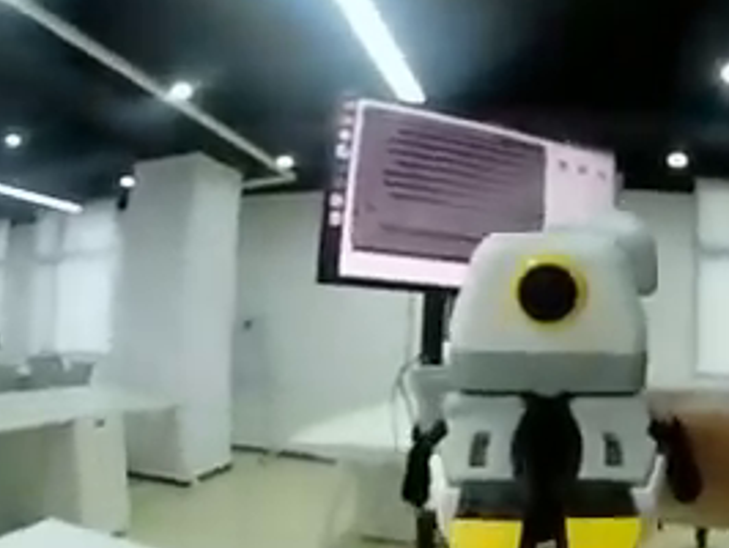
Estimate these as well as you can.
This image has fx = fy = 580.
Operator: Which is farther away in this picture, the spot at <152, 538> or the spot at <648, 132>?
Robot: The spot at <648, 132>.
Operator: Which is nearest the camera out of the spot at <94, 239> and the spot at <393, 450>?
Robot: The spot at <393, 450>.
Operator: Quick sanity check: the spot at <305, 89> more than 9 m out from the camera?
Robot: Nope.
Operator: What is the distance between the spot at <648, 132> and the spot at <480, 234>, measured point to point in m? Roughly is fine.
Robot: Approx. 3.6 m.
